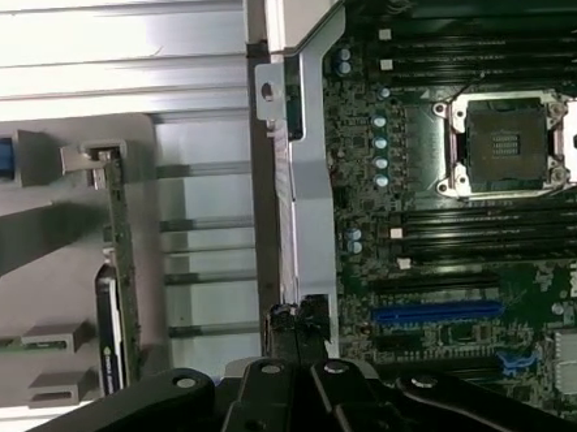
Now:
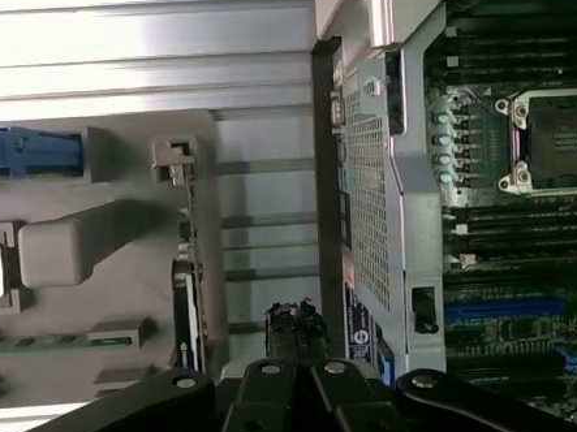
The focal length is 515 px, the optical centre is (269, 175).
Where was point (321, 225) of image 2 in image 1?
[257, 229]
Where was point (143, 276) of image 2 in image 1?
[82, 280]
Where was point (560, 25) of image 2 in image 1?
[498, 27]
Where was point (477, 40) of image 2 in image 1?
[415, 43]
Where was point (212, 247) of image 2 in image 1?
[149, 251]
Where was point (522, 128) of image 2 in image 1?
[460, 131]
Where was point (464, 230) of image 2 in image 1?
[399, 235]
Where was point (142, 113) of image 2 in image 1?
[77, 117]
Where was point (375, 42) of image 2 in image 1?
[272, 47]
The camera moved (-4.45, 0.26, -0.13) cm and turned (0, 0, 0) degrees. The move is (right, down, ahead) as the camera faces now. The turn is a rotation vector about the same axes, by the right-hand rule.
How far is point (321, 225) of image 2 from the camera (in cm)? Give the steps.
Same point in image 1: (257, 229)
Lens distortion: small
Corrected for the turn = (257, 229) rotated by (0, 0, 0) degrees = (257, 229)
Disparity in x = 257 − 321 = -64 px
Pixels from centre = 257 − 269 = -12 px
Depth = (focal length × move right − pixels from centre × move ahead) / disparity = (515 × (-4.45) − (-12) × (-0.13)) / (-64) = (-2291.75 − 1.56) / (-64) = -2293.31 / (-64) = 35.8 cm
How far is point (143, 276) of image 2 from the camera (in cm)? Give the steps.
Same point in image 1: (82, 280)
Lens distortion: small
Corrected for the turn = (82, 280) rotated by (0, 0, 0) degrees = (82, 280)
Disparity in x = 82 − 143 = -61 px
Pixels from centre = 82 − 269 = -187 px
Depth = (focal length × move right − pixels from centre × move ahead) / disparity = (515 × (-4.45) − (-187) × (-0.13)) / (-61) = (-2291.75 − 24.31) / (-61) = -2316.06 / (-61) = 38.0 cm
